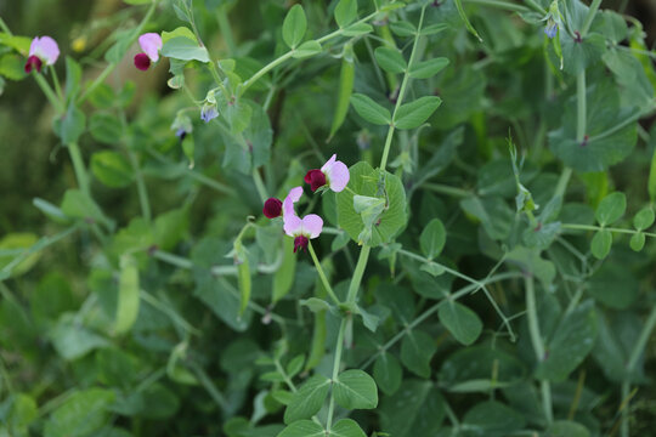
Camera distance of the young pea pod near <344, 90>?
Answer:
about 66.4 cm
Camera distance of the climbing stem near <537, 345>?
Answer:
about 71.1 cm
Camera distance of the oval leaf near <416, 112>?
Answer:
about 58.6 cm
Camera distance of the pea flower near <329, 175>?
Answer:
about 53.6 cm
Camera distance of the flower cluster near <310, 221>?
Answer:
about 54.2 cm
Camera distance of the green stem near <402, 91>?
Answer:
about 58.8 cm
